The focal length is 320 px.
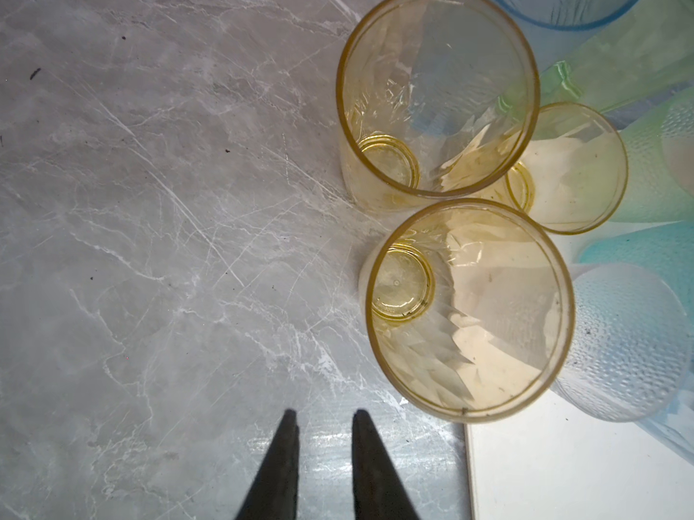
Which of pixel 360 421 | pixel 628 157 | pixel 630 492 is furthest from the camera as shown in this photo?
pixel 630 492

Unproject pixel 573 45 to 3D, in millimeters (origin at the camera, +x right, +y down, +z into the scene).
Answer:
(99, -89, 146)

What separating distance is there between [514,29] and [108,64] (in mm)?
303

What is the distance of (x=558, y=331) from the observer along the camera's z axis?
0.139 metres

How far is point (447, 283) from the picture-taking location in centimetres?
27.1

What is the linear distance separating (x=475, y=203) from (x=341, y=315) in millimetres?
161

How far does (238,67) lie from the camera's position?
263 mm

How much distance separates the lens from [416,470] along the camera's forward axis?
275 millimetres

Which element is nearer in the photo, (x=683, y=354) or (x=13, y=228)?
(x=683, y=354)

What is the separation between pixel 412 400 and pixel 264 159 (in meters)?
0.209

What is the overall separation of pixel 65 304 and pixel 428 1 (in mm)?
321

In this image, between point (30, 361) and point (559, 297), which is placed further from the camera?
point (30, 361)

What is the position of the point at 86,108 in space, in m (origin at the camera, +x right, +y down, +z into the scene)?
(-0.219, -0.119, 0.254)

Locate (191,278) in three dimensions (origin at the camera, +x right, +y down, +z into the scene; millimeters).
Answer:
(-128, 14, 261)

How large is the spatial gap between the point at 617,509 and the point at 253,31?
0.472m

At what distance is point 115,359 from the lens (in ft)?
0.844

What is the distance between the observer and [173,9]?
0.849ft

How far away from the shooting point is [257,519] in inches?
2.39

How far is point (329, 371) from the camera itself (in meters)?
0.270

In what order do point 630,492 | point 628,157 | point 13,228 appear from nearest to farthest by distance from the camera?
point 628,157 < point 13,228 < point 630,492

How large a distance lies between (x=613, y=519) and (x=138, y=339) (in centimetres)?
40.6

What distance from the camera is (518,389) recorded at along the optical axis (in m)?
0.141

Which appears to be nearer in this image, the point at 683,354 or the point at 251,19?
the point at 683,354
